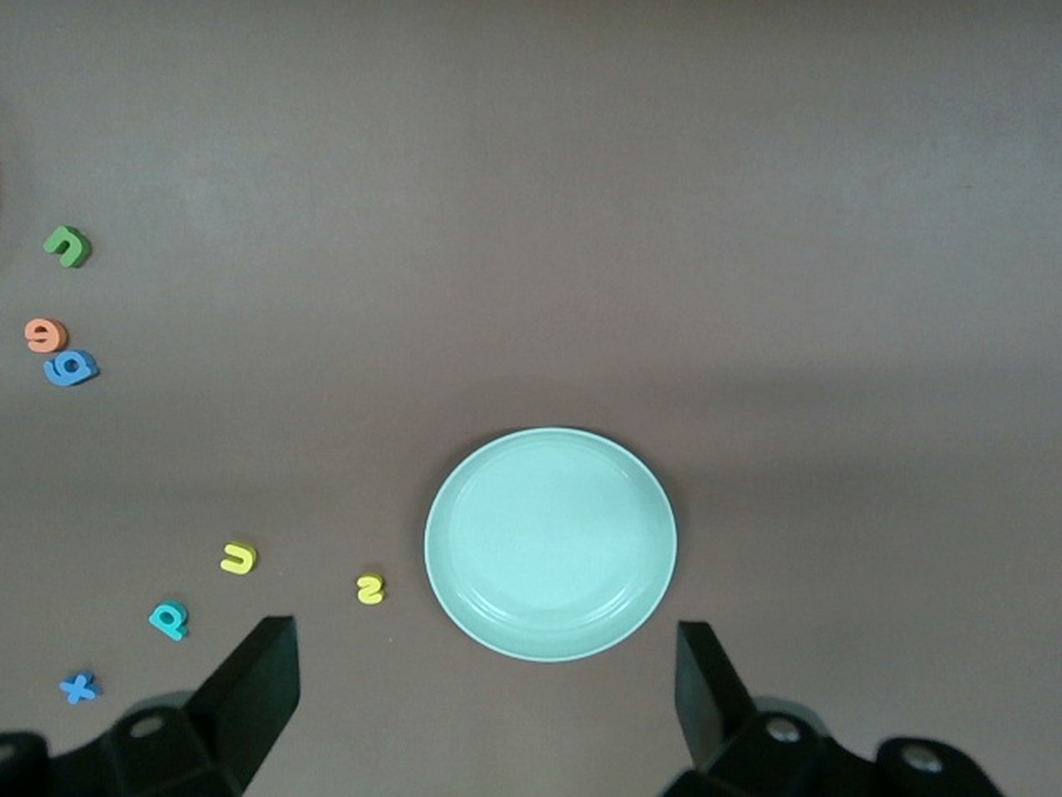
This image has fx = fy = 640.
Query: Does the green plate located at (551, 542) measure less than 10 cm from side to side?
Result: no
